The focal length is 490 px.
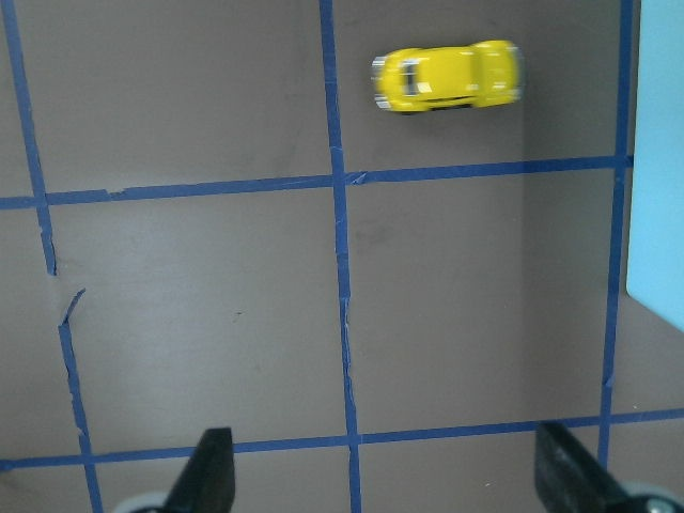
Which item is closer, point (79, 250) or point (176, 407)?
point (79, 250)

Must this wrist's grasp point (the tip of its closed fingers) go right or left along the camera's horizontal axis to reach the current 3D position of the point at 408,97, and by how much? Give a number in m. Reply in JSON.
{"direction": "right", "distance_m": 0.035}

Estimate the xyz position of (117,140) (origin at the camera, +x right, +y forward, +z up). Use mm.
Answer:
(-187, 399, 91)

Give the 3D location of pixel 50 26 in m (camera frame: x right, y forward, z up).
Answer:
(-0.230, 0.378, 0.175)

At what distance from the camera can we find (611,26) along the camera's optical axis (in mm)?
393

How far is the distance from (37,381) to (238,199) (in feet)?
0.812

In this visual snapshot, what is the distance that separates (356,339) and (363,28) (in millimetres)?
260

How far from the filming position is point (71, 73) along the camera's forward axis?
1.268 ft

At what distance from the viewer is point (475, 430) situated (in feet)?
1.530

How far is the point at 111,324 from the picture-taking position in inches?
17.01

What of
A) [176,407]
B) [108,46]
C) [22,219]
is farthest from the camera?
[176,407]

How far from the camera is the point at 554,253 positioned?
0.432 m

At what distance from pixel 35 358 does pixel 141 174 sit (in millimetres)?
193

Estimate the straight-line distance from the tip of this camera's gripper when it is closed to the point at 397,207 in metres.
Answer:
0.279

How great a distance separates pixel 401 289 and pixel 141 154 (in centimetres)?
24.4

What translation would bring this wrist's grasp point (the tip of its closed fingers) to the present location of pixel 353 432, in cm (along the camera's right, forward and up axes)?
(-0.6, 30.3, -10.8)

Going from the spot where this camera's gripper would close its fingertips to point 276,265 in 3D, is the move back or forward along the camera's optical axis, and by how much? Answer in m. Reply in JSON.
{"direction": "forward", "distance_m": 0.266}

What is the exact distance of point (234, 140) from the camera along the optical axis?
402 mm

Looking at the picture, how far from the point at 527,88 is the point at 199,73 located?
264 millimetres

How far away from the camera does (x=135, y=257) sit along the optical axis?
0.420 m

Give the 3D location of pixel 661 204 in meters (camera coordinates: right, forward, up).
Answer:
(0.245, 0.385, 0.038)

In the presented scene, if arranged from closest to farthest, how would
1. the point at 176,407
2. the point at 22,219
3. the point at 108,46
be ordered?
the point at 108,46 → the point at 22,219 → the point at 176,407

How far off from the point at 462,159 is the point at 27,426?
458 mm

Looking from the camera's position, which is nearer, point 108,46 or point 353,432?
point 108,46

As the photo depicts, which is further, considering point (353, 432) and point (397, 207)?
point (353, 432)

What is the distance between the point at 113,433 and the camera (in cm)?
45.5

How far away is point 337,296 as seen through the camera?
43.3 centimetres
